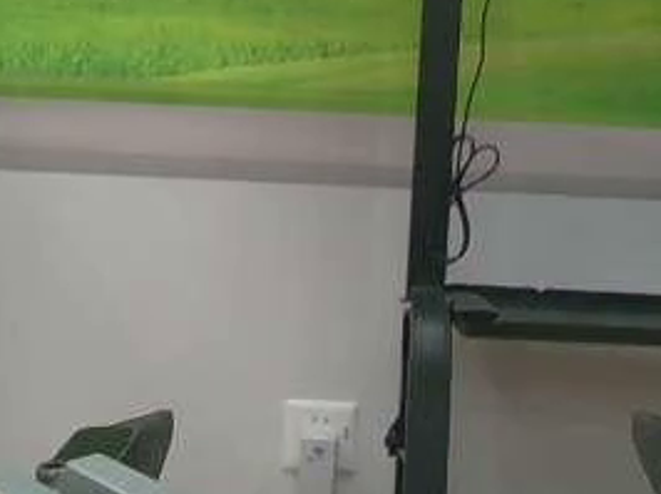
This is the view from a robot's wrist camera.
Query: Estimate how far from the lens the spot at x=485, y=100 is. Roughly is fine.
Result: Roughly 1132 mm from the viewpoint.
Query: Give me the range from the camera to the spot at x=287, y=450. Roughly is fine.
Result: Somewhere near 1162 mm.
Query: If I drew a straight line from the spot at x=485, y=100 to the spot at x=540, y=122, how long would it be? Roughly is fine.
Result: ~70 mm
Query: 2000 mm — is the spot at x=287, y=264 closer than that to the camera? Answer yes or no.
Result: Yes
